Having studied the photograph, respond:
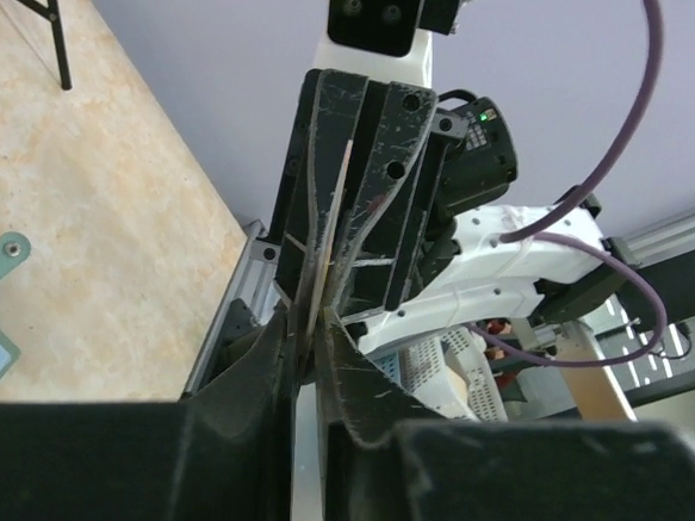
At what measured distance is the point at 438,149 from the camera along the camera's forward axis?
248 mm

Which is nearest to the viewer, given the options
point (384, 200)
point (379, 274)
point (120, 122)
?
point (384, 200)

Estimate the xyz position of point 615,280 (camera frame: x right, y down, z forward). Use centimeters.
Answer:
(24.3, 1.8, 48.8)

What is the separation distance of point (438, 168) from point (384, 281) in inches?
2.37

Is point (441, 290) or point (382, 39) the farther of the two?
point (441, 290)

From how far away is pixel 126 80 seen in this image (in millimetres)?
606

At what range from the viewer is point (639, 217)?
803mm

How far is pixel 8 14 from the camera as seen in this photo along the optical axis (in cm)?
44.5

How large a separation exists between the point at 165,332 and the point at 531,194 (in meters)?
0.548

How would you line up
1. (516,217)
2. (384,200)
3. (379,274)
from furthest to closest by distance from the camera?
(516,217) > (379,274) > (384,200)

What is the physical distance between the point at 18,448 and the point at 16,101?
0.483 m

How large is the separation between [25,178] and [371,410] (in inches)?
16.23

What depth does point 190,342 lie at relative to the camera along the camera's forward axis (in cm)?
51.0

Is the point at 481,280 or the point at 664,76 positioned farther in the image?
the point at 664,76

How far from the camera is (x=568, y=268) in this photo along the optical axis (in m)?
0.480

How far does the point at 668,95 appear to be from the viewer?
70.4 cm

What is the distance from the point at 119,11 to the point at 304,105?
1.827 ft

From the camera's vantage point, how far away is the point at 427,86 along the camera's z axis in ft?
0.850

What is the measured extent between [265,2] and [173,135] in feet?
0.679

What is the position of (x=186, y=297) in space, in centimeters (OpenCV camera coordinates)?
(-17.2, 3.9, 53.7)

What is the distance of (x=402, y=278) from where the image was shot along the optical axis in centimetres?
24.2

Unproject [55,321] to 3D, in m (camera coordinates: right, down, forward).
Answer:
(-0.214, 0.045, 0.360)
